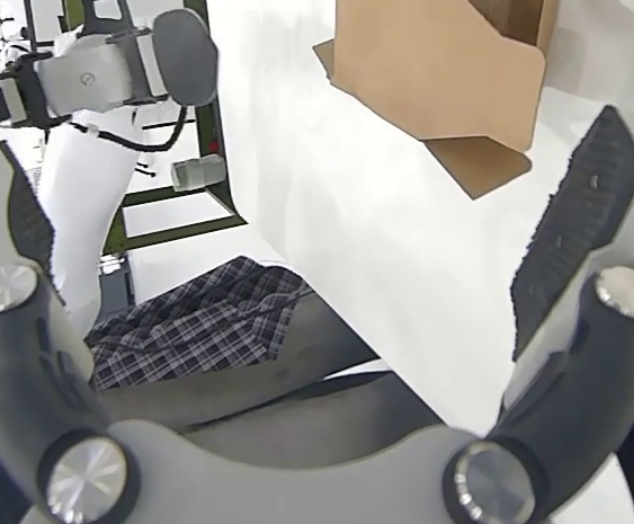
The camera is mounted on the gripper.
Estimate the distance between the camera and the spot at pixel (x=396, y=390). I need it in inches.

35.5 inches

For this photo, is the carton at (x=437, y=38) or the spot at pixel (x=633, y=362) closer to the camera?

the spot at pixel (x=633, y=362)

What's the distance to the spot at pixel (x=297, y=29) from the camera position in inches?

19.6 inches

Say how far the carton at (x=437, y=38) is from the spot at pixel (x=348, y=17). I need it in inches.

2.5 inches

the depth at the spot at pixel (x=399, y=10) in inches?

8.4 inches

Range to the spot at pixel (x=348, y=17) in inches?

9.7 inches

Estimate the camera's range to the spot at pixel (x=91, y=103). I need it in inches.

13.3 inches

Report the point-to-point distance between the spot at pixel (x=378, y=223) and the spot at pixel (x=633, y=362). I need it in inches.

16.0 inches

